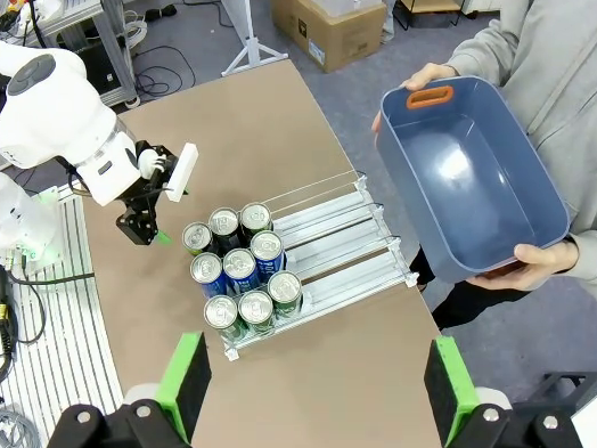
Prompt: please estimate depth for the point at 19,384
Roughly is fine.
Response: That's 79 cm.

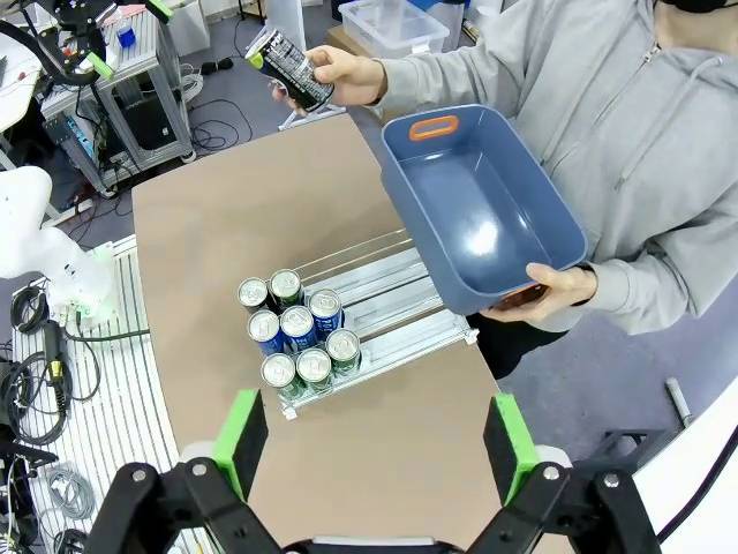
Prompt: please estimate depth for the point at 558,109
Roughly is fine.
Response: That's 53 cm.

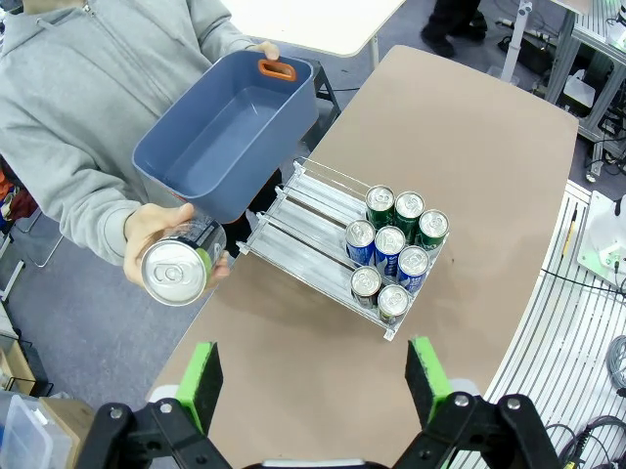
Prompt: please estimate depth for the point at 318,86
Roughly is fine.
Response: That's 162 cm.

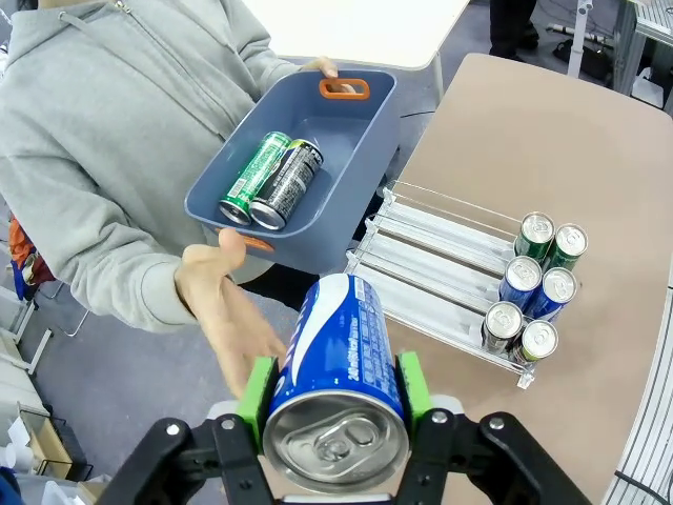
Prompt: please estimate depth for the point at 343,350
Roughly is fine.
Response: That's 13 cm.

